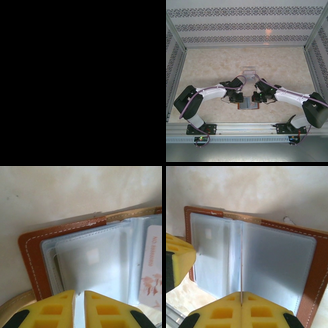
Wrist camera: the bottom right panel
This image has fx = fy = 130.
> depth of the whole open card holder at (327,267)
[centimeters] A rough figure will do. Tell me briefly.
Looking through the camera, the whole open card holder at (327,267) is about 10 cm away.
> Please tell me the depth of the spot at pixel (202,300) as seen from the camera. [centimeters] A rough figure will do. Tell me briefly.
Seen from the camera, the spot at pixel (202,300) lies at a depth of 20 cm.
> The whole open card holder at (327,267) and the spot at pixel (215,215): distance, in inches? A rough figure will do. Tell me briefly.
The whole open card holder at (327,267) and the spot at pixel (215,215) are 4 in apart.
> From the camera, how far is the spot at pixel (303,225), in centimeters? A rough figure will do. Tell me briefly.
The spot at pixel (303,225) is at a depth of 10 cm.
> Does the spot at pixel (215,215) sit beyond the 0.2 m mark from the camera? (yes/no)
no
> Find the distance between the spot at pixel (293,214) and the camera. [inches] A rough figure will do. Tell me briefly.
The distance between the lens and the spot at pixel (293,214) is 4 in.
